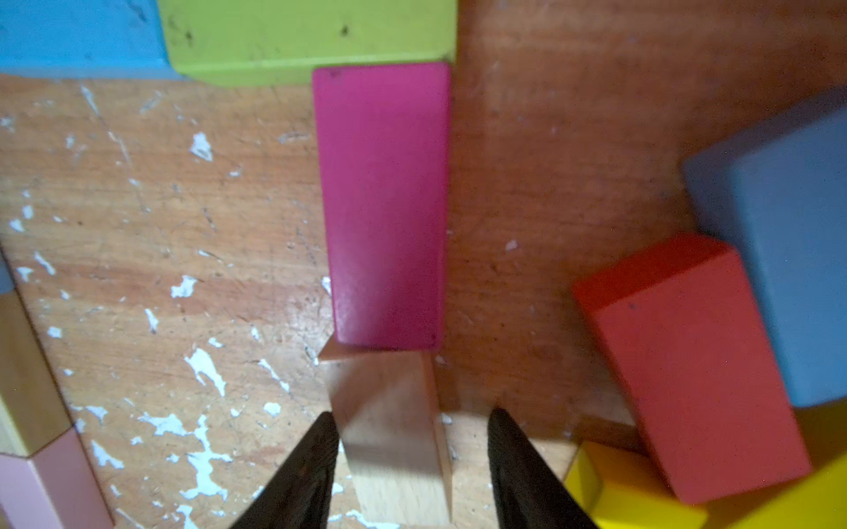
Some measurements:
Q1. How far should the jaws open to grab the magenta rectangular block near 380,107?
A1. 1 inch

